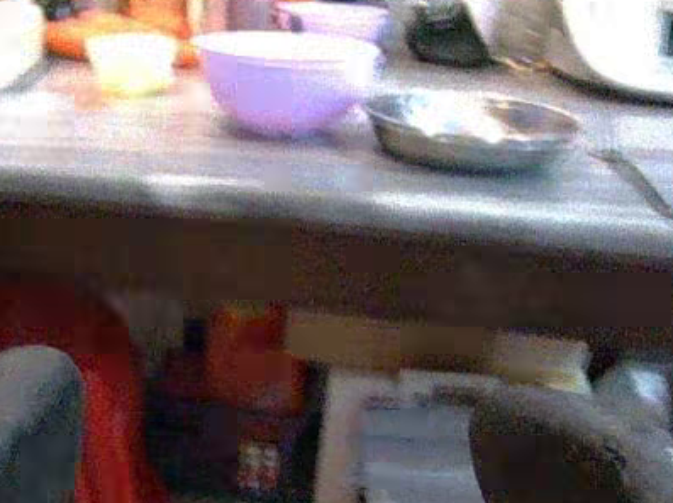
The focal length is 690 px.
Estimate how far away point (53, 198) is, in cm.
43.4
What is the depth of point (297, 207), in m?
0.410
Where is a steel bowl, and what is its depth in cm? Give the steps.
Location: (495, 141)
Endpoints: (373, 124), (573, 139)
Apparent size = sqrt((573 - 373)^2 + (139 - 124)^2) = 201 px
Real size: about 12.8 cm
Depth = focal length * real size / apparent size = 690 * 12.8 / 201 = 43.9 cm
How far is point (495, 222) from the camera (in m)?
0.394
